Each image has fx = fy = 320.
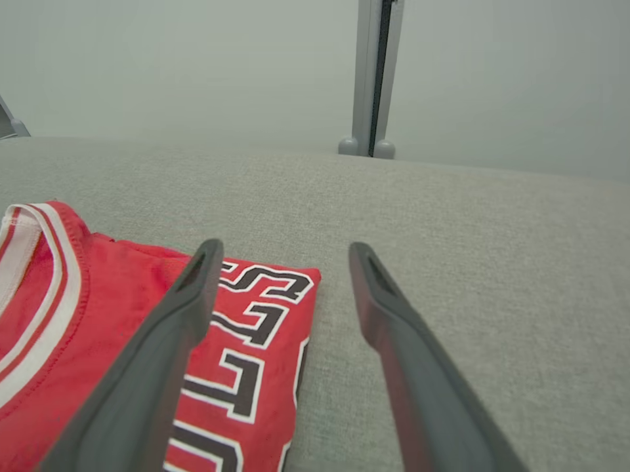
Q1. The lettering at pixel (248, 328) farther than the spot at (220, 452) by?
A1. The lettering at pixel (248, 328) is 1.5 in farther back.

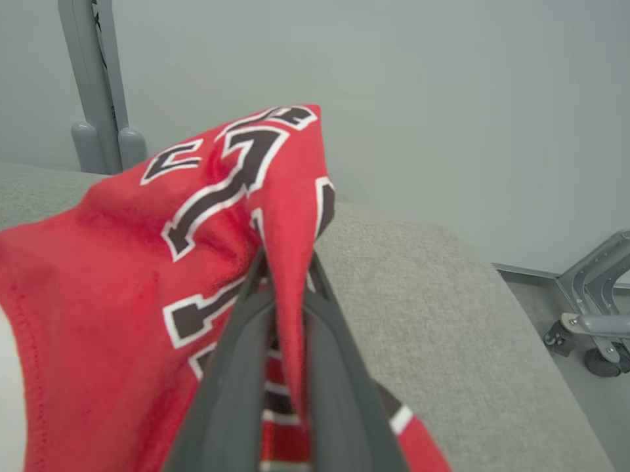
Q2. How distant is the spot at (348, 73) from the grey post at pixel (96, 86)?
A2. About 13.9 in, straight-line.

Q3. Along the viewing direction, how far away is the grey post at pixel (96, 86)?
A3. Roughly 16.4 in from the viewpoint.

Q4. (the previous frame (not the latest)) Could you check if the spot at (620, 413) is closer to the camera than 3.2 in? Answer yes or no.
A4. no

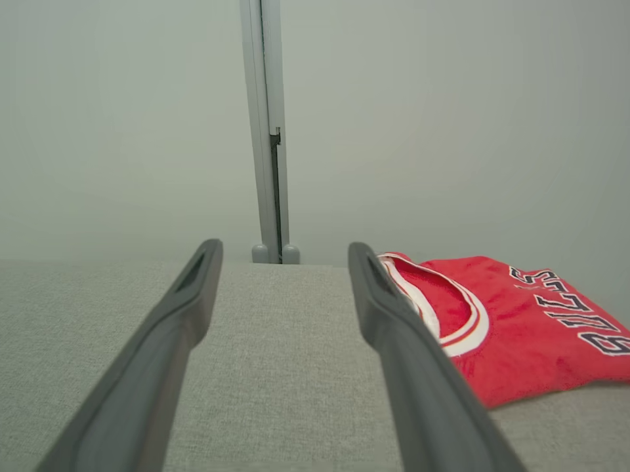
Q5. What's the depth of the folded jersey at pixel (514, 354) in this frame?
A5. Its depth is about 10.5 in.

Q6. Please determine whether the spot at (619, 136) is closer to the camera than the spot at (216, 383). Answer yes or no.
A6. no

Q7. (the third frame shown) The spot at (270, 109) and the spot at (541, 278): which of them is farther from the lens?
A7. The spot at (270, 109) is the more distant one.

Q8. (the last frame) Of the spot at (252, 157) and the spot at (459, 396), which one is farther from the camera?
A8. The spot at (252, 157), it's more distant.

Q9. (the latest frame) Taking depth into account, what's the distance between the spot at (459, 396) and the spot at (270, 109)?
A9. ~23.9 in

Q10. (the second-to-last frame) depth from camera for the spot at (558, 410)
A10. It's about 8.1 in away.

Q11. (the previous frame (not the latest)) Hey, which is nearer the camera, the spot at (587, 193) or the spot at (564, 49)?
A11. the spot at (564, 49)

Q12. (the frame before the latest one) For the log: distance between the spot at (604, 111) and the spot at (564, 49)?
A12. About 5.6 in apart.

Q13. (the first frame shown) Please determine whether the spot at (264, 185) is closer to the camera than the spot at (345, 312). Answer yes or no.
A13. no

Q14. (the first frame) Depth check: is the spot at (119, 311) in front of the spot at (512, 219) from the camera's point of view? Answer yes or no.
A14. yes

